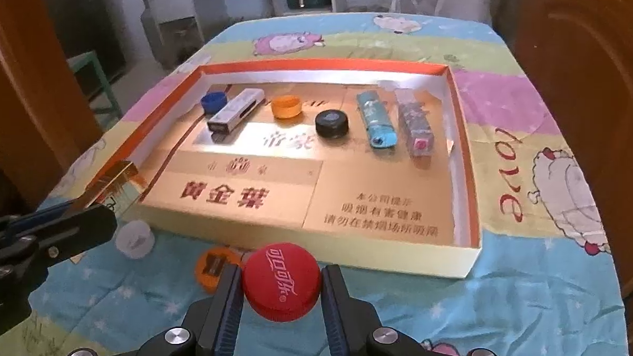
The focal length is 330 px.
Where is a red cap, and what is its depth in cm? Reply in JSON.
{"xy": [283, 274], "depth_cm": 11.6}
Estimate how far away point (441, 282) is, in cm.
17.1
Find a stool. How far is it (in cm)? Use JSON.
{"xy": [89, 57], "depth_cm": 130.0}
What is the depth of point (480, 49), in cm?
39.6
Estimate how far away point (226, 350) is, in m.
0.081
